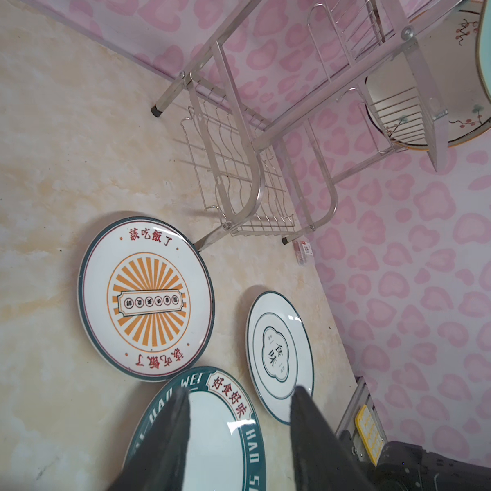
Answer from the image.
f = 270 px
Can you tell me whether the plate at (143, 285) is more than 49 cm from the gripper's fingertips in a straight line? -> nope
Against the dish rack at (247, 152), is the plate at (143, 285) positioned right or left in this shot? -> left
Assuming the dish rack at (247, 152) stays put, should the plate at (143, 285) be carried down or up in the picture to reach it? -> up
